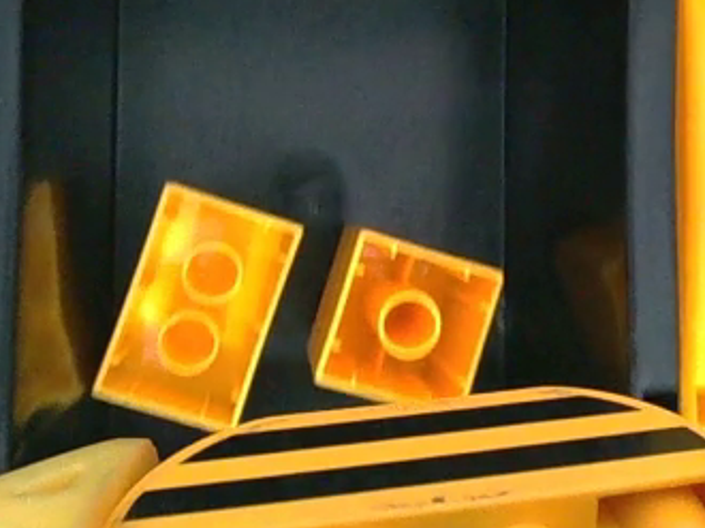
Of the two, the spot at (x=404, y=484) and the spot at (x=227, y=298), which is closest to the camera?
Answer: The spot at (x=404, y=484) is nearer.
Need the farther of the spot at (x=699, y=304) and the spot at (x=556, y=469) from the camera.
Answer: Looks like the spot at (x=699, y=304).
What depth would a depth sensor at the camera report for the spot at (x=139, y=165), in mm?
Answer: About 210 mm from the camera.
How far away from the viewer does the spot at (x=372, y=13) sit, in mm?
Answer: 212 mm from the camera.
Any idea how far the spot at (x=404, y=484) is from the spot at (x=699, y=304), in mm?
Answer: It comes to 87 mm.
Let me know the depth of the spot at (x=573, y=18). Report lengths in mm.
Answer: About 168 mm.
